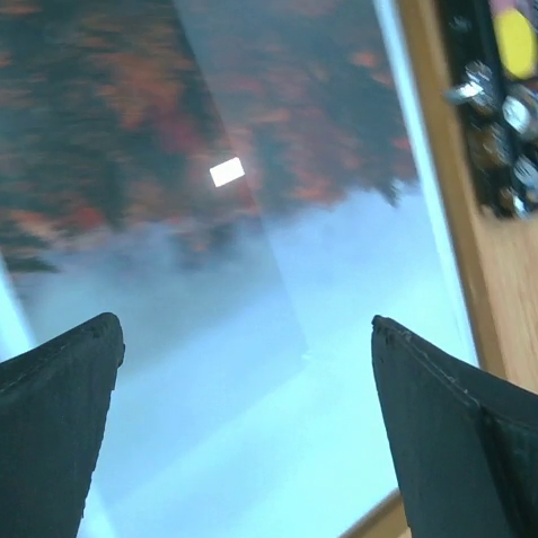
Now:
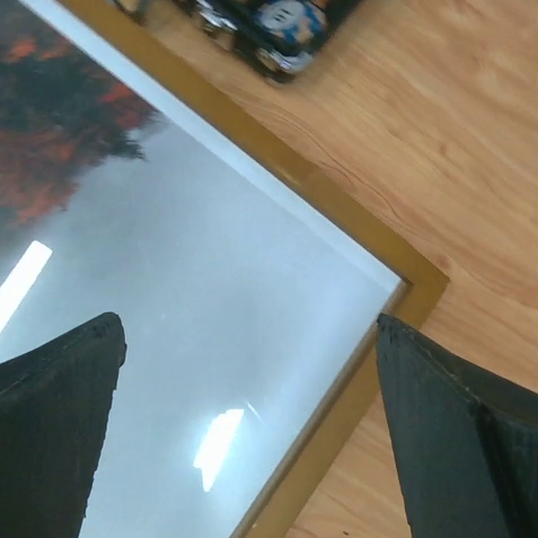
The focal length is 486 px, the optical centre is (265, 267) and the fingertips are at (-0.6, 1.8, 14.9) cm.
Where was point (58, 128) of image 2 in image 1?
[356, 140]
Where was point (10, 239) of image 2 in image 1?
[282, 206]
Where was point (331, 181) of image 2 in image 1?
[491, 311]
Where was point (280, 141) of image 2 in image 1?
[477, 258]
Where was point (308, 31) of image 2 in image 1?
[537, 196]
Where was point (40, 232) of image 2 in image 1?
[304, 215]
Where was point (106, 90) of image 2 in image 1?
[398, 137]
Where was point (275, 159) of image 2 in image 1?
[468, 269]
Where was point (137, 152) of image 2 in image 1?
[393, 200]
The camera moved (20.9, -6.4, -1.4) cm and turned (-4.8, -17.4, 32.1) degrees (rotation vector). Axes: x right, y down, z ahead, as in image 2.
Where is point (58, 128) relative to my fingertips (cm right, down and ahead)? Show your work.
Match in image 1: (356, 140)
Lens distortion: small
With the camera's turn undone = (356, 140) rotated by (4.8, 17.4, -32.1) degrees = (412, 8)
Parallax in x = 412 − 58 = 354 px
Pixels from centre = 412 − 265 = 147 px
Depth = (focal length × move right − pixels from centre × move ahead) / parallax = (486 × 20.9 − 147 × (-1.4)) / 354 = (10157.4 − (-205.8)) / 354 = 10363.2 / 354 = 29.3 cm
Right of the camera ≈ -12.7 cm
Down from the camera ≈ -8.5 cm
From the fingertips = (right, down, depth) − fingertips = (-12.7, -8.5, 29.3) − (-0.6, 1.8, 14.9) = (-12.1, -10.3, 14.4) cm
Would closing now pinch that exact spot? no
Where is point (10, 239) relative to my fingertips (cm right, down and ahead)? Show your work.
Match in image 1: (282, 206)
Lens distortion: small
With the camera's turn undone = (282, 206) rotated by (4.8, 17.4, -32.1) degrees = (379, 120)
Parallax in x = 379 − 10 = 369 px
Pixels from centre = 379 − 265 = 114 px
Depth = (focal length × move right − pixels from centre × move ahead) / parallax = (486 × 20.9 − 114 × (-1.4)) / 369 = (10157.4 − (-159.6)) / 369 = 10317 / 369 = 28.0 cm
Right of the camera = (x − centre x) × depth / focal length = (10 − 265) × 28.0 / 486 = -14.7 cm
Down from the camera = (y − centre y) × depth / focal length = (239 − 267) × 28.0 / 486 = -1.6 cm
From the fingertips = (right, down, depth) − fingertips = (-14.7, -1.6, 28.0) − (-0.6, 1.8, 14.9) = (-14.1, -3.4, 13.1) cm
Would closing now pinch that exact spot? no
